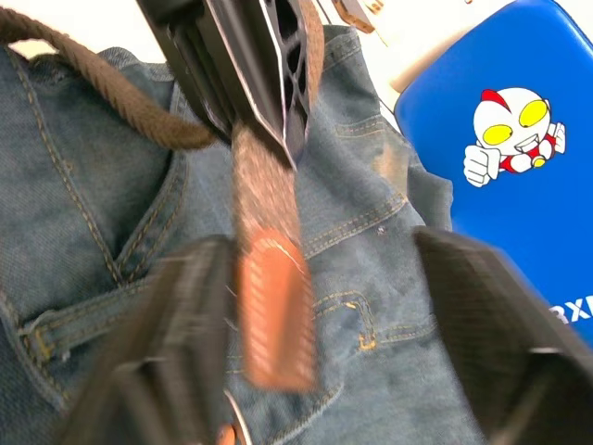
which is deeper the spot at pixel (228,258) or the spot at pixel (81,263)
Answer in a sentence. Seen from the camera, of the spot at pixel (228,258) and the spot at pixel (81,263) the further one is the spot at pixel (81,263).
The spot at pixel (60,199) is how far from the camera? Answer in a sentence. From where the picture was taken, the spot at pixel (60,199) is about 14.5 cm away.
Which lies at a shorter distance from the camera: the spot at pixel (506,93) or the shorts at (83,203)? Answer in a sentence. In the depth comparison of the spot at pixel (506,93) and the shorts at (83,203), the closer one is the shorts at (83,203).
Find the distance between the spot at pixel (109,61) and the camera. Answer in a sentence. From the lens, the spot at pixel (109,61) is about 19.3 cm away.
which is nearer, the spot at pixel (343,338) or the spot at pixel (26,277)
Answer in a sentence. Of the spot at pixel (343,338) and the spot at pixel (26,277), the camera is closer to the spot at pixel (26,277).
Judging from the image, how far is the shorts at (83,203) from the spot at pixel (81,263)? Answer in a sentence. The segment joining the shorts at (83,203) and the spot at pixel (81,263) has a length of 2.7 cm.
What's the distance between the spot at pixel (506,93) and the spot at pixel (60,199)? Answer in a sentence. The vector from the spot at pixel (506,93) to the spot at pixel (60,199) has a length of 41.4 cm.
